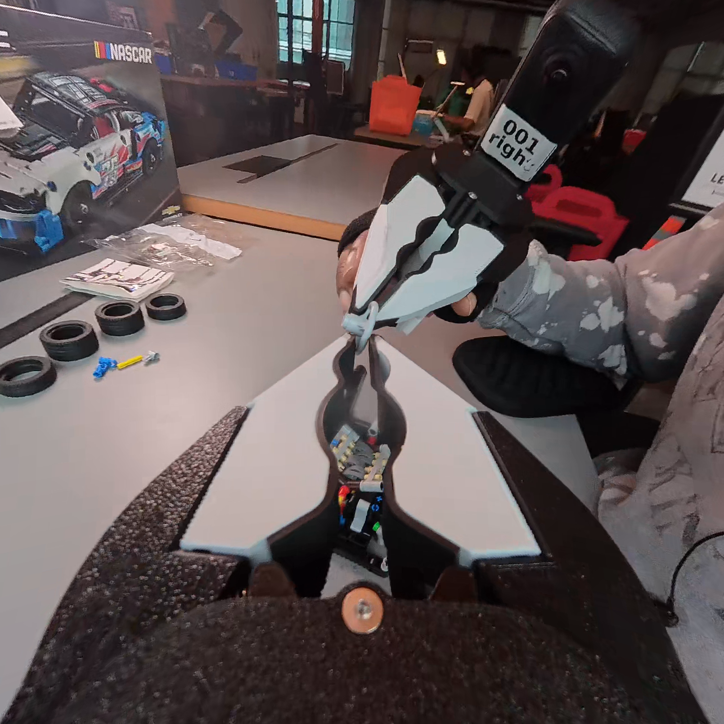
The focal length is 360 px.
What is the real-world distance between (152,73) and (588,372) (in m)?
0.744

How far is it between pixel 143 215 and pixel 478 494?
2.365ft

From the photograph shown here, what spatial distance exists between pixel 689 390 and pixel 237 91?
420.3cm

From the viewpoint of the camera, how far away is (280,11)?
173.42 inches

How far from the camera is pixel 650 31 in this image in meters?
4.556

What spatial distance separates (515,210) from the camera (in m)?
0.221

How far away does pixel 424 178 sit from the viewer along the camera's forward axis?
20.7 centimetres

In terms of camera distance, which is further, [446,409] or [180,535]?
[446,409]

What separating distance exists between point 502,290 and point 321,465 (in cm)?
31.3

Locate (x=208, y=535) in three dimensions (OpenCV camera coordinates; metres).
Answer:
(-0.028, 0.032, 0.064)

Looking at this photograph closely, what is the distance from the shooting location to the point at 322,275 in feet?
1.920

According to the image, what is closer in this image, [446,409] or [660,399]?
[446,409]

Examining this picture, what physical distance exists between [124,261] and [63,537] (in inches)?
17.12

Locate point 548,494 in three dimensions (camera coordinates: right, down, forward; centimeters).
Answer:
(3.8, 2.7, 7.2)

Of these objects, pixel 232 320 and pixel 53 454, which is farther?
pixel 232 320

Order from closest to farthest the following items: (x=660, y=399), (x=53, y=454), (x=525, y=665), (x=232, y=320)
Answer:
(x=525, y=665) < (x=53, y=454) < (x=232, y=320) < (x=660, y=399)

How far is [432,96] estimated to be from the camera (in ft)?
15.574

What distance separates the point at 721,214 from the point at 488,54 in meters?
6.173

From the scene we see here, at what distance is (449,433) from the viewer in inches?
3.45

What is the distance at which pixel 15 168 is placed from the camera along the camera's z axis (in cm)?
44.1

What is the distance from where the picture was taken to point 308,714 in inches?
1.59

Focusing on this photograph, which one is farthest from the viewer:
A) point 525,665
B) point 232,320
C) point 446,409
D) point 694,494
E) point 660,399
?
point 660,399

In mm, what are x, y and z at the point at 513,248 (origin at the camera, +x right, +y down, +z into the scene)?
(86, -63, 208)
